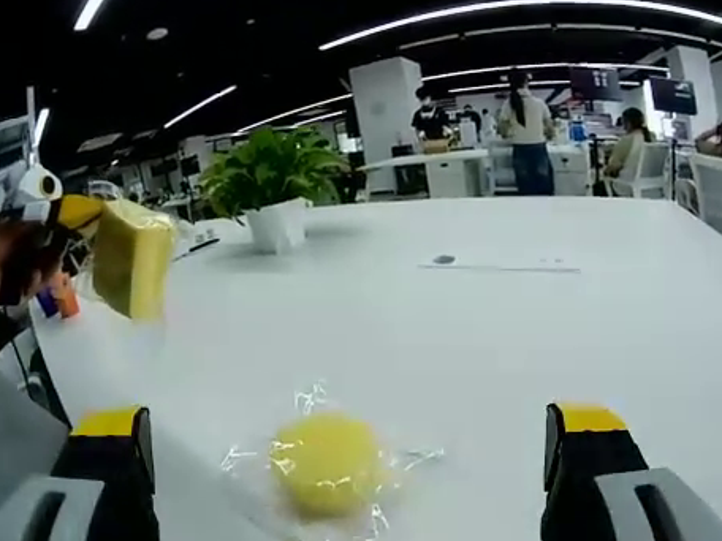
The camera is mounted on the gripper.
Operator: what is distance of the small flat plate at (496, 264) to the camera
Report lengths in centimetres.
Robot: 56.2 centimetres.
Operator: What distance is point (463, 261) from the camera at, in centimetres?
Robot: I'd estimate 60.0 centimetres.
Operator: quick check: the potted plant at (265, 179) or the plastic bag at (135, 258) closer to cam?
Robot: It's the plastic bag.
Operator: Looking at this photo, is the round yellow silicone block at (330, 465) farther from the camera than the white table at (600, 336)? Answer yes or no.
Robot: no
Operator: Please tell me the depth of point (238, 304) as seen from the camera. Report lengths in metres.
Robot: Close to 0.587 metres.
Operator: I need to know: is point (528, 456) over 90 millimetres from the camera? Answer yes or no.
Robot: yes
